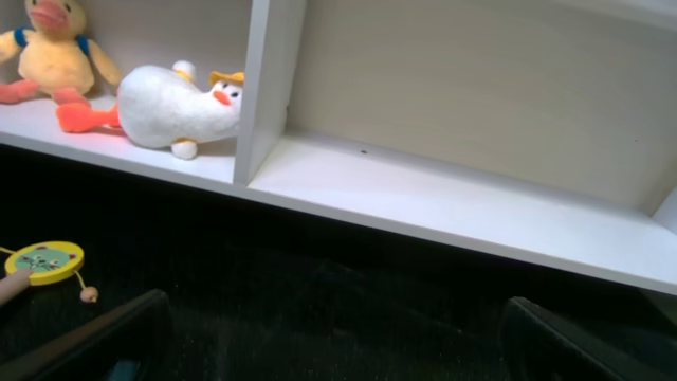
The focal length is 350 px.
**Are the camera and the spot at (603,191) less than 90 cm apart? Write 1 for yes and 0 for no.**
1

**Now find how far the spot at (149,125) is from the spot at (543,203).**
45.5 cm.

**Which is nearer to us in this shot, the spot at (149,125) or the spot at (543,203)?**
The spot at (149,125).

**Estimate the distance from the camera to the spot at (284,74).**
36.9 cm.

**depth from camera for the spot at (492,66)**
42.9 cm.

**In this picture, how far from the camera is the spot at (285,331)?**
29.1 cm.

**Taking depth into account, what's the distance between the spot at (410,221) and the spot at (603,191)?**
35.6 cm.

**Distance from the spot at (285,331) to the spot at (284,74)?**
25.6 cm.

